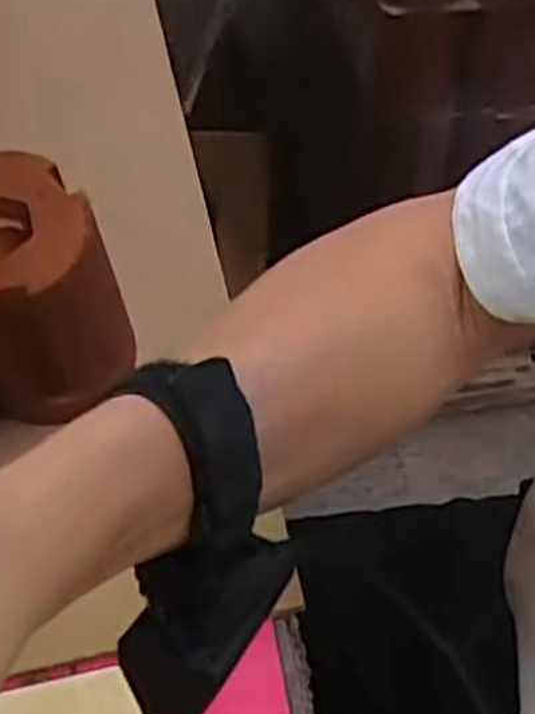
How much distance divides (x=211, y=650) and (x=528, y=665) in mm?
174

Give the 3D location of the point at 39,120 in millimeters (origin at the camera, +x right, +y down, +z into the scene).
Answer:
(-201, -206, 859)

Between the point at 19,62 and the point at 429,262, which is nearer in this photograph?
the point at 429,262

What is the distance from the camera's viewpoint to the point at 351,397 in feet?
1.00

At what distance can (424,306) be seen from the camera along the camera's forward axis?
1.041 ft

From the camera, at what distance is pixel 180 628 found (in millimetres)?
271

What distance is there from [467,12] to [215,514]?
597mm

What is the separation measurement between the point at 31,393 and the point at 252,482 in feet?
0.60

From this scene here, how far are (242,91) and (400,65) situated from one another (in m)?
0.27

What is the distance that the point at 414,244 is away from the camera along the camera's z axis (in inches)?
13.23

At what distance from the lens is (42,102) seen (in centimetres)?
83.4

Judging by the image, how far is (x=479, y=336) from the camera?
0.34 meters

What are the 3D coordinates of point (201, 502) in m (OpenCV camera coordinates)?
(-0.019, 0.042, 0.262)

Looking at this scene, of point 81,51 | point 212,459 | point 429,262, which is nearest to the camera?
point 212,459

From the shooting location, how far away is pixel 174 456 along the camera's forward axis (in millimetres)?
254

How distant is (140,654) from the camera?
0.27m

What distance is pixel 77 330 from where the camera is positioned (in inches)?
15.78

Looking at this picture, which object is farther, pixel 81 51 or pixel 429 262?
pixel 81 51

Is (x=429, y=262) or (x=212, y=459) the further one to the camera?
(x=429, y=262)

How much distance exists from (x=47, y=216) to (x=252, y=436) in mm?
163

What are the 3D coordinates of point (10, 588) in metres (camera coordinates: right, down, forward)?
(-0.055, 0.050, 0.195)

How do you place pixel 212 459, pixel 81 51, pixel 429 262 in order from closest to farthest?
pixel 212 459 → pixel 429 262 → pixel 81 51

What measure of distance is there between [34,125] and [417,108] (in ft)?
1.12
